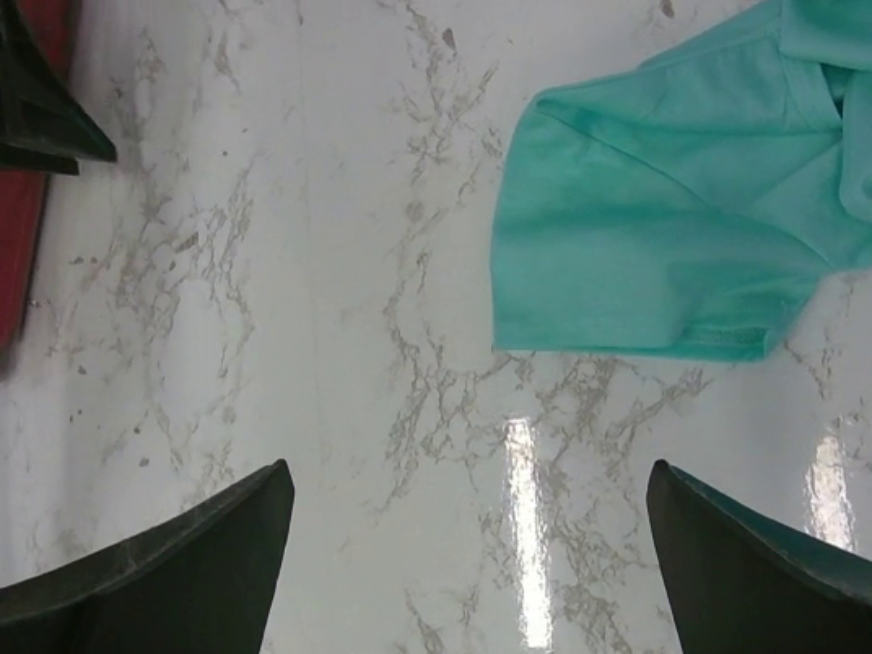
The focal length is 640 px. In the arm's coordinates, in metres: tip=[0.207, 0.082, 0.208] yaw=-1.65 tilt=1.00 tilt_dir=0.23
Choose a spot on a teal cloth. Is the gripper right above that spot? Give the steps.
Teal cloth: pixel (809, 140)
Spot straight below the gripper: (636, 450)
Gap right in the image ≈ 0.085 m
Gap up in the image ≈ 0.145 m
Image right, in the arm's axes = (cos(yaw), sin(yaw)) = (cos(-1.65), sin(-1.65)) = (-0.079, -0.997)
Image up, in the arm's axes = (-sin(yaw), cos(yaw)) = (0.997, -0.079)
Move = gap right · image right + gap up · image up = 0.085 · (-0.079, -0.997) + 0.145 · (0.997, -0.079) = (0.138, -0.096) m
New position = tip + move = (0.207, 0.082) + (0.138, -0.096) = (0.345, -0.014) m
Length of the move = √(0.138² + (-0.096)²) = 0.168 m
Lined up (within 0.02 m)? 0.168 ≥ 0.02, so no
